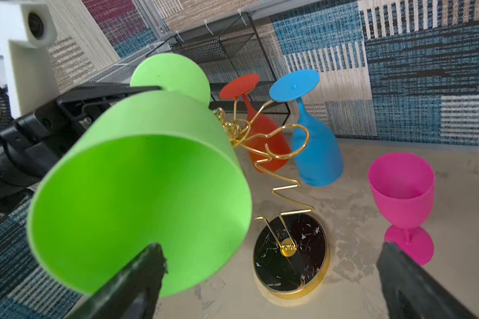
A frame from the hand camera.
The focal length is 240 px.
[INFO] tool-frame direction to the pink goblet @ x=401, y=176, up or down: down
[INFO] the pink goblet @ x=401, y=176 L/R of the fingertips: right
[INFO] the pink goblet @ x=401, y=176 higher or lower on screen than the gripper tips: higher
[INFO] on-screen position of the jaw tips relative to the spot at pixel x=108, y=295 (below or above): above
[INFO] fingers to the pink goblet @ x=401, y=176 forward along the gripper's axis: 23 centimeters
